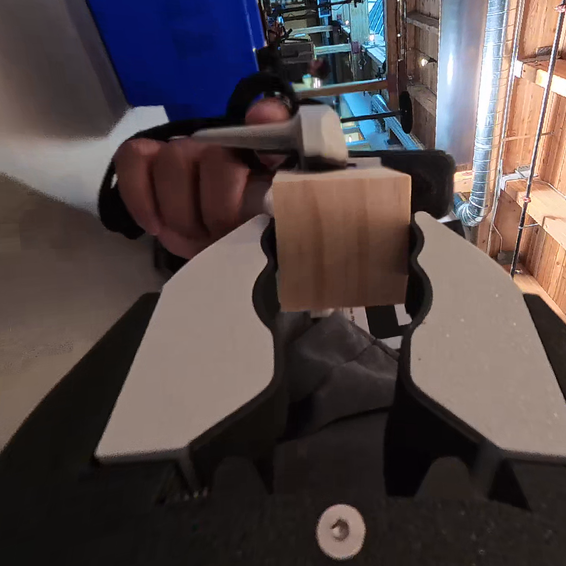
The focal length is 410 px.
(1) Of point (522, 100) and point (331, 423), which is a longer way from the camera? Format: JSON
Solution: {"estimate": "point (522, 100)"}
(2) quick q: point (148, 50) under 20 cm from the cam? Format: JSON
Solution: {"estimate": false}
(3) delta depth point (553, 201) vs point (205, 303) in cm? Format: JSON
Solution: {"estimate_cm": 365.0}
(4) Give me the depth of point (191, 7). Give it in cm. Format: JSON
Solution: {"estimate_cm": 27.2}
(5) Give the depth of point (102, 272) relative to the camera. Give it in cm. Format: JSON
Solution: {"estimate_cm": 25.6}
